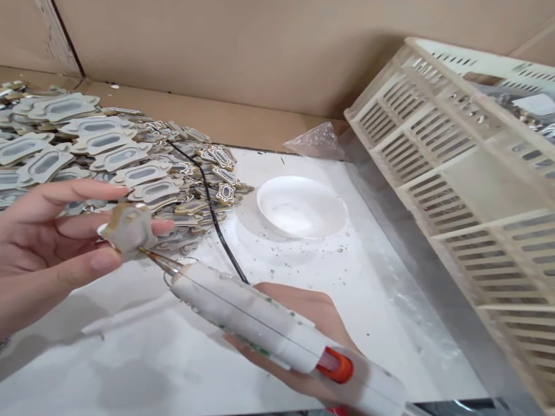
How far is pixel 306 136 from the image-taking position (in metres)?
0.42

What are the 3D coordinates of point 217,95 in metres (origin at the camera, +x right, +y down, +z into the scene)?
(-0.116, -0.287, 0.416)

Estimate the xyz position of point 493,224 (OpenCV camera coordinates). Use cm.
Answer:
(20.0, 2.2, 26.7)

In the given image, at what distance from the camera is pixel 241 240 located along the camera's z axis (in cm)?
27.5

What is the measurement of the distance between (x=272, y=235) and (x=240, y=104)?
36.4 cm

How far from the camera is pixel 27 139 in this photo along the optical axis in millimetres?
150

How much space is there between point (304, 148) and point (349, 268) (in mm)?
273

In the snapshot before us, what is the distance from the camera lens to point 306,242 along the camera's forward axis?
0.31m

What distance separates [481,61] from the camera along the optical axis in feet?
1.34

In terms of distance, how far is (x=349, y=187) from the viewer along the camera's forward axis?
411 mm

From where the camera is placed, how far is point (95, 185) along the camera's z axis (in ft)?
0.30

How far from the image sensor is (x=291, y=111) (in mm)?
479

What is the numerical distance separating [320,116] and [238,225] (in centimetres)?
40.2

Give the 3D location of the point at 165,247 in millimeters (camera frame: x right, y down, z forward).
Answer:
(-120, 57, 219)

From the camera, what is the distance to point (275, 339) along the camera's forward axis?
0.297 ft

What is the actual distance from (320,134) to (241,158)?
160mm

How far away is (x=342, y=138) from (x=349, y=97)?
0.395 ft

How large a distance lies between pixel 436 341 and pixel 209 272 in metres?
0.32
